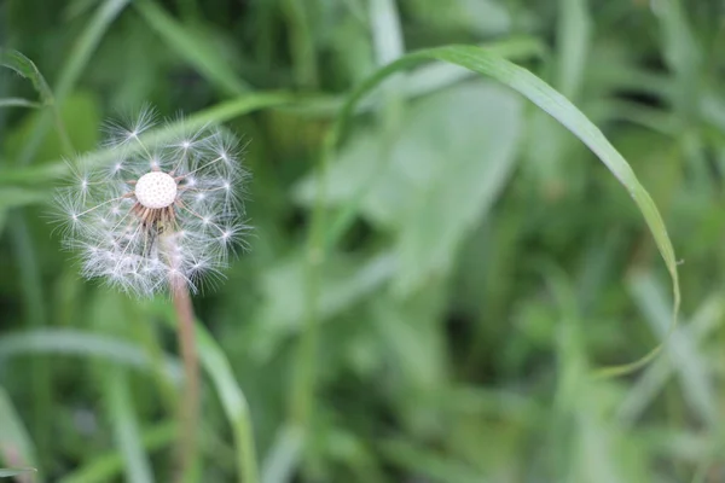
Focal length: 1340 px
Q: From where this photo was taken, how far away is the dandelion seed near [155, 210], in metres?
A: 0.285 m, roughly.
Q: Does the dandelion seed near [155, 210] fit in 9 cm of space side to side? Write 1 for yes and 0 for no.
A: 1
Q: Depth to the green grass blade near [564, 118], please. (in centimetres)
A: It's about 29.1 cm away.
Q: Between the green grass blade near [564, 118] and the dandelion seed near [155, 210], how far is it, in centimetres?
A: 9.1 cm or so.
